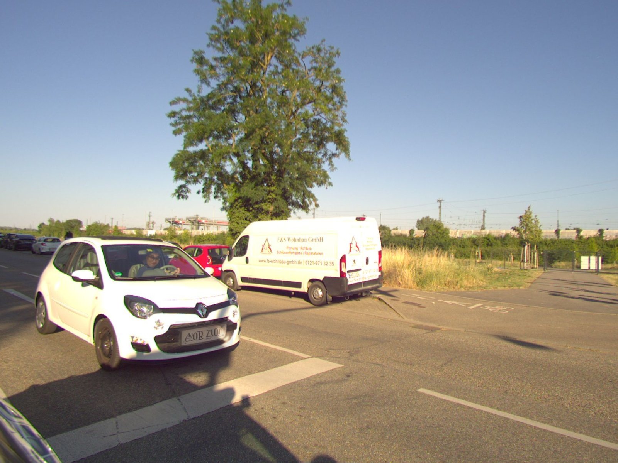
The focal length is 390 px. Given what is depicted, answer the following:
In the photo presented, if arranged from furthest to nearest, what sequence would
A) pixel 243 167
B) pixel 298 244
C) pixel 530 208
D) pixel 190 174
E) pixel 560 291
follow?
pixel 530 208, pixel 190 174, pixel 243 167, pixel 560 291, pixel 298 244

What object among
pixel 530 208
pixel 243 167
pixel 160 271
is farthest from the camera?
pixel 530 208

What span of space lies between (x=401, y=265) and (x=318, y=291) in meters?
6.02

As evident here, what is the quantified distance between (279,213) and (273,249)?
1195 centimetres

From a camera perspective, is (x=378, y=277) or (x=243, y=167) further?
(x=243, y=167)

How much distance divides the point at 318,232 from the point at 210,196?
15408 millimetres

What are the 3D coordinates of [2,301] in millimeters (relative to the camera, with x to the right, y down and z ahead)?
(-6898, 1524, 8896)

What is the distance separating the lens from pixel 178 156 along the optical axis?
71.0ft

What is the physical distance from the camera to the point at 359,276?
10.8 meters

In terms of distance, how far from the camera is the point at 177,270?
19.2 ft

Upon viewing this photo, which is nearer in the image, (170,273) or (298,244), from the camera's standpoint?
(170,273)

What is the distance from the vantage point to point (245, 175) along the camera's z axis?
76.2ft

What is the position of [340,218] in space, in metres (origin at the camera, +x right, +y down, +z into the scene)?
(0.88, -0.36, 10.73)

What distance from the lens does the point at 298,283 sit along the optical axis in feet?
37.0

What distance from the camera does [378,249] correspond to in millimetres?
11565

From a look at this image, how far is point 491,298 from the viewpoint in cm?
1271

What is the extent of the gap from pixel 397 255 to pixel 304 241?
662 centimetres

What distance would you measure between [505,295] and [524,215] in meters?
24.0

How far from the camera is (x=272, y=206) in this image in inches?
931

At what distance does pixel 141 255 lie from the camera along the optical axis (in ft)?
19.9

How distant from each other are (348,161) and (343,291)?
570 inches

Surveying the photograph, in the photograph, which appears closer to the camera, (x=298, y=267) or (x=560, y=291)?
(x=298, y=267)

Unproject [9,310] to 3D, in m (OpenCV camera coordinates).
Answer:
(-5.87, 1.51, 7.75)
